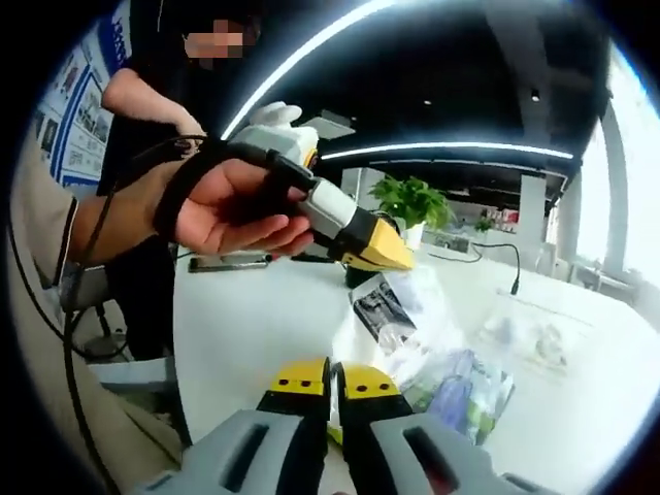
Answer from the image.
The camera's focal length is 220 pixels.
How far away from the viewer does the point at (438, 201) sit? Answer: ~813 millimetres
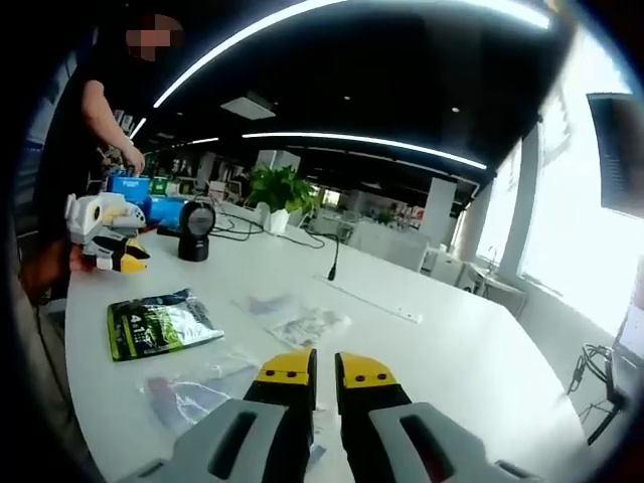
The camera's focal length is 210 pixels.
How far away from the viewer does the point at (268, 121) sit? Answer: ~4039 millimetres
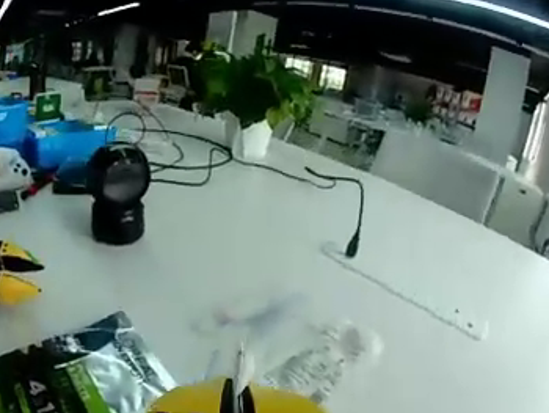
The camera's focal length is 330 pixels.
How far away from the viewer does the point at (77, 410) sit? Answer: ~187 millimetres
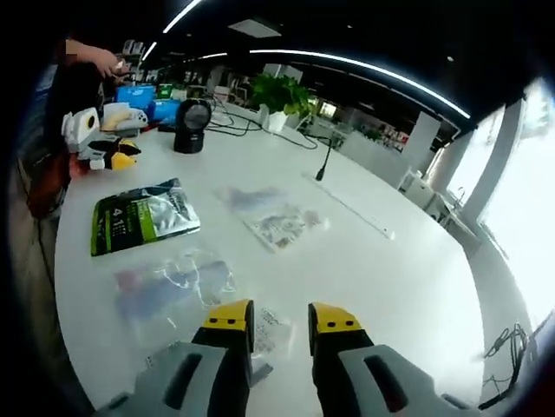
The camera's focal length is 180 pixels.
How far away from the viewer does the point at (392, 288) sit? Answer: ~248 millimetres
